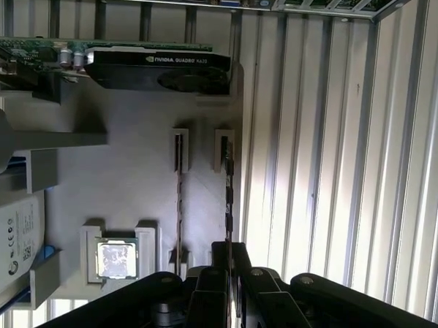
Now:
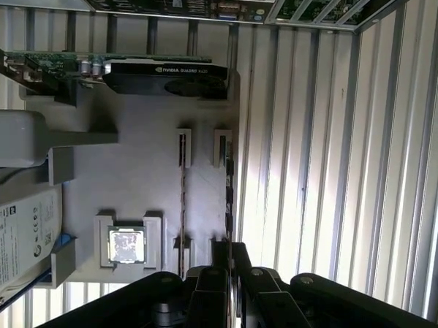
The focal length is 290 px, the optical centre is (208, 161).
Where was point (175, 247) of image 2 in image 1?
[170, 261]
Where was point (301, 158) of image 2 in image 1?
[311, 161]
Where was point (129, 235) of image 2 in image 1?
[120, 248]
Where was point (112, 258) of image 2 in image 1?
[101, 273]
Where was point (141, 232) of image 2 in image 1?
[133, 245]
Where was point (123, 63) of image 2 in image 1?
[109, 51]
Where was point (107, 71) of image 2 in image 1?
[90, 61]
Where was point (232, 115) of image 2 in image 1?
[234, 113]
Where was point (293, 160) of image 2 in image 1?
[303, 164]
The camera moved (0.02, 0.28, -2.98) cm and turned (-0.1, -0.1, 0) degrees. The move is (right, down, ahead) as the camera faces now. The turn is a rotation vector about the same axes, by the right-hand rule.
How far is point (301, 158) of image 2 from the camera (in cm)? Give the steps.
Same point in image 1: (311, 161)
Lens distortion: small
Corrected for the turn = (311, 161) rotated by (0.1, 0.1, 0) degrees = (312, 160)
Shift in x = 312 - 301 = 11 px
Pixels from centre = 312 - 208 = 104 px
Depth = (focal length * move right - pixels from centre * move ahead) / shift = (290 * 0.02 - 104 * (-2.98)) / 11 = (5.8 - (-309.92)) / 11 = 315.72 / 11 = 28.7 cm
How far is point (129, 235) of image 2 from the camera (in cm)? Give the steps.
Same point in image 1: (120, 248)
Lens distortion: small
Corrected for the turn = (120, 248) rotated by (0.1, 0.1, 0) degrees = (121, 247)
Shift in y = 247 - 235 = 12 px
Pixels from centre = 247 - 161 = 86 px
Depth = (focal length * move down - pixels from centre * move ahead) / shift = (290 * 0.28 - 86 * (-2.98)) / 12 = (81.2 - (-256.28)) / 12 = 337.48 / 12 = 28.1 cm
